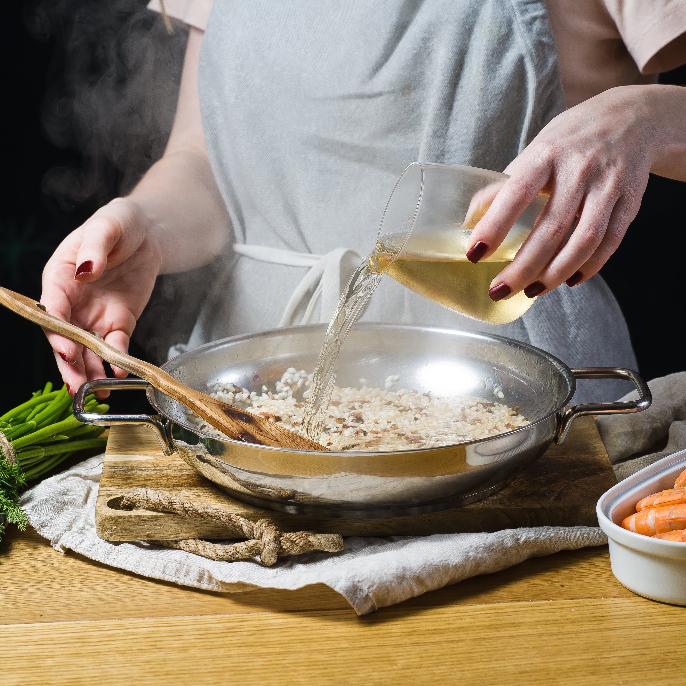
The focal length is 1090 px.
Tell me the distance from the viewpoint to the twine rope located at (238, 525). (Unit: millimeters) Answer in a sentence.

It's roughly 741 mm from the lens.

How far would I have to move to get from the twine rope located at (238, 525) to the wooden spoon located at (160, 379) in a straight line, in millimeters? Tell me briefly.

Straight line: 125 mm.

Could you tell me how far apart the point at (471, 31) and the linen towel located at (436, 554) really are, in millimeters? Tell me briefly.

About 554 mm, straight-line.

